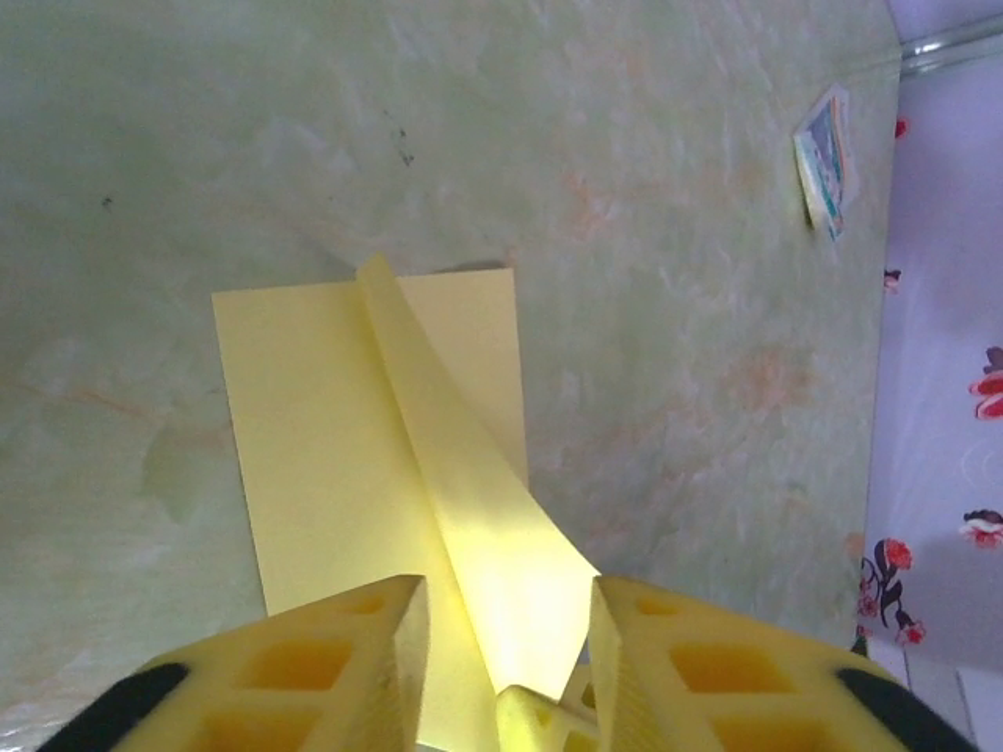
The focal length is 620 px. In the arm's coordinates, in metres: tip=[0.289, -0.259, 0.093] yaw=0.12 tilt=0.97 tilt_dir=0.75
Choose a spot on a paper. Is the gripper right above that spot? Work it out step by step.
Paper: pixel (339, 508)
Spot straight below the gripper: (260, 497)
Gap right in the image ≈ 0.022 m
Gap up in the image ≈ -0.006 m
Image right, in the arm's axes = (cos(yaw), sin(yaw)) = (cos(0.12), sin(0.12)) = (0.993, 0.120)
Image up, in the arm's axes = (-sin(yaw), cos(yaw)) = (-0.120, 0.993)
Move = gap right · image right + gap up · image up = 0.022 · (0.993, 0.120) + (-0.006) · (-0.120, 0.993) = (0.023, -0.003) m
New position = tip + move = (0.289, -0.259) + (0.023, -0.003) = (0.312, -0.262) m
Length of the move = √(0.023² + (-0.003)²) = 0.023 m
Lined up (within 0.02 m)? 0.023 ≥ 0.02, so no
